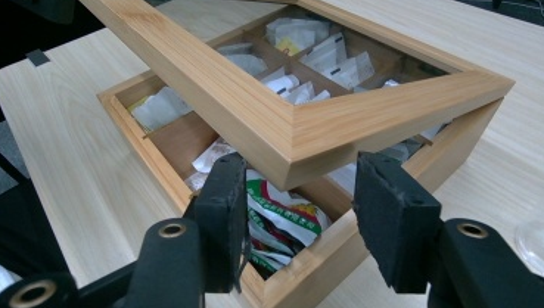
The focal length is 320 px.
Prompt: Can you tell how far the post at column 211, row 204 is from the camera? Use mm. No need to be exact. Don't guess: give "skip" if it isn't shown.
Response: skip

Prompt: Which one is deeper in the image, the point at column 445, row 28 or the lid at column 255, row 118? Don't guess: give "skip" if it isn't shown.
Response: the point at column 445, row 28

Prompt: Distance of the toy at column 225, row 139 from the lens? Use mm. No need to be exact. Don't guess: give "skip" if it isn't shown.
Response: skip

Prompt: What distance separates the point at column 149, row 123 from the point at column 417, row 280? Use mm. No need to be exact.
Response: 246 millimetres

Prompt: Which has the lower depth value, the point at column 155, row 137 or the point at column 61, row 217?
Response: the point at column 155, row 137

